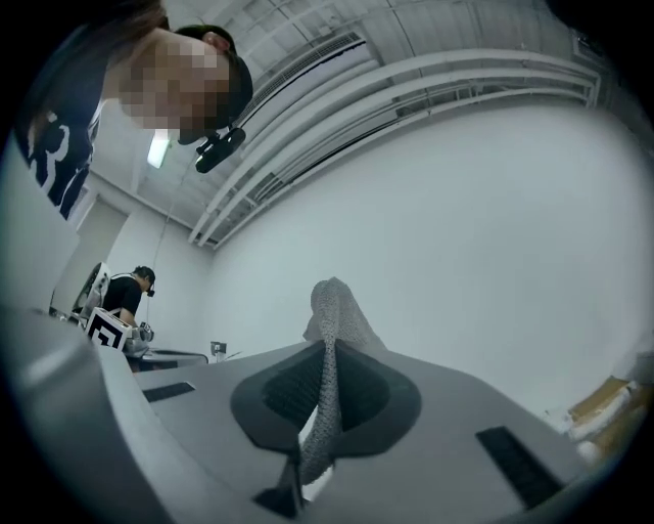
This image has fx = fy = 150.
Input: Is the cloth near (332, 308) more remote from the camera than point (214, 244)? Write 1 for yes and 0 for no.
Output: 0
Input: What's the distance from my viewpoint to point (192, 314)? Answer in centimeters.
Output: ~203.2 cm
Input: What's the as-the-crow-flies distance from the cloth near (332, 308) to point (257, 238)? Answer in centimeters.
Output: ~182.1 cm
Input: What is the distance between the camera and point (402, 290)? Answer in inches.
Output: ~25.2 in
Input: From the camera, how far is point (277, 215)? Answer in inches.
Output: ~63.2 in
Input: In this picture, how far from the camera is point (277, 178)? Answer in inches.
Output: ~61.1 in
